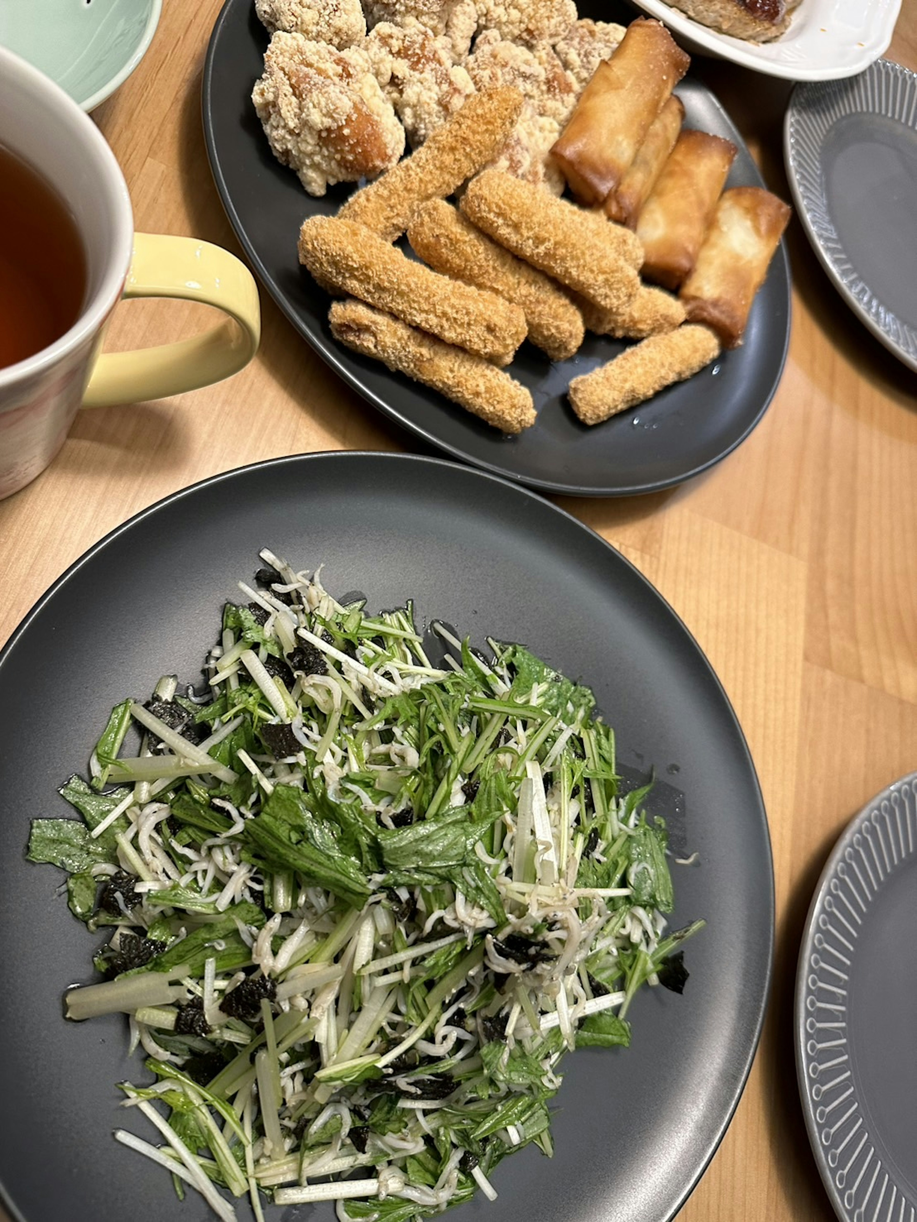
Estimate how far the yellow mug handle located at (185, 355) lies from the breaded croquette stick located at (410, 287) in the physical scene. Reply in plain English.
A straight line from the breaded croquette stick located at (410, 287) to the yellow mug handle located at (185, 355) would be 11.4 centimeters long.
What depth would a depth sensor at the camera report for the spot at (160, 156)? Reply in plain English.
The depth of the spot at (160, 156) is 44.3 centimeters.
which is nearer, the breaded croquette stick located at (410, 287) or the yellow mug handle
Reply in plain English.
In the depth comparison of the breaded croquette stick located at (410, 287) and the yellow mug handle, the closer one is the yellow mug handle.
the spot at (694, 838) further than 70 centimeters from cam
no
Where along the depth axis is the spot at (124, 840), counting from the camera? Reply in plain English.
Relative to the camera, the spot at (124, 840) sits at a depth of 35.8 centimeters.
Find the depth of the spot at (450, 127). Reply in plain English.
From the viewpoint of this photo, the spot at (450, 127) is 46.2 centimeters away.
